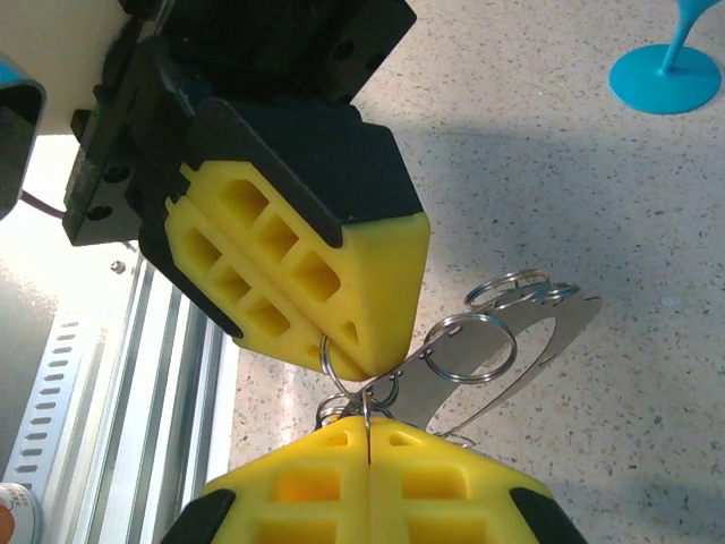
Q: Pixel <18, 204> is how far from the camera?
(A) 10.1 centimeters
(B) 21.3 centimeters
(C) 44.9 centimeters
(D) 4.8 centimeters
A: C
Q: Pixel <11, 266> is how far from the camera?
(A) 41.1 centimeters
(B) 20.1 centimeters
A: A
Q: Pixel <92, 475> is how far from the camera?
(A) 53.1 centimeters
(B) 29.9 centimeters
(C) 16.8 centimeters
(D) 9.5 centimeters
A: B
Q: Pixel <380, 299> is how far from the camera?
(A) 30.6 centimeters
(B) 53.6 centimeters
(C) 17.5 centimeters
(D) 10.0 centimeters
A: D
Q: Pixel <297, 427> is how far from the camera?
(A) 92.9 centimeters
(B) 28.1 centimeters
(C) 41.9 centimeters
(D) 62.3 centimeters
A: B
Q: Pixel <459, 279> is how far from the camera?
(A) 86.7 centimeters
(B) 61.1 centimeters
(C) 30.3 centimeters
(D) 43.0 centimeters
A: C
